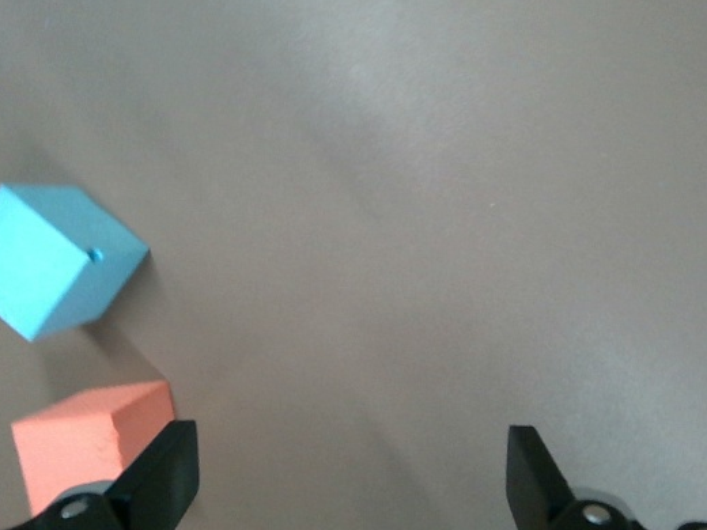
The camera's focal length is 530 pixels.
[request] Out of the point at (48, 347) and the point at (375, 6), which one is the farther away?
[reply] the point at (48, 347)
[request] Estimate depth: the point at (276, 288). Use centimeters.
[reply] approximately 32.6 centimeters
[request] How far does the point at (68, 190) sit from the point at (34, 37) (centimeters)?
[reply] approximately 10.0 centimeters
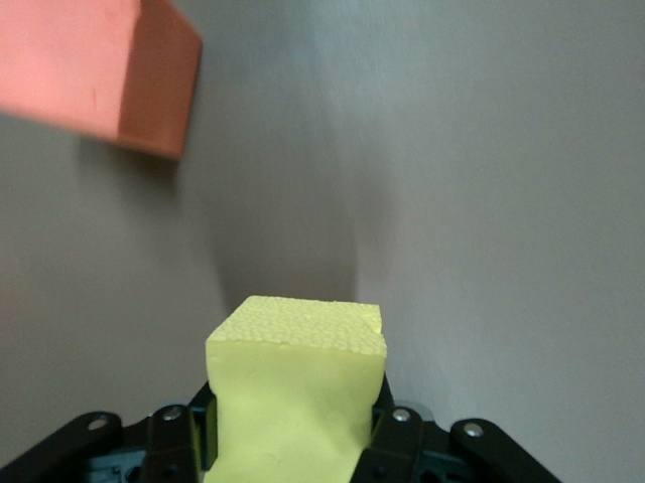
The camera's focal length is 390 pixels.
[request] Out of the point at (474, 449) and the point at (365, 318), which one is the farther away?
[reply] the point at (365, 318)
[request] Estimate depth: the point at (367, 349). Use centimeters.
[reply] approximately 11.8 centimeters
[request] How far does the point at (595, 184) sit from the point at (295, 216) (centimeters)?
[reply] approximately 15.5 centimeters
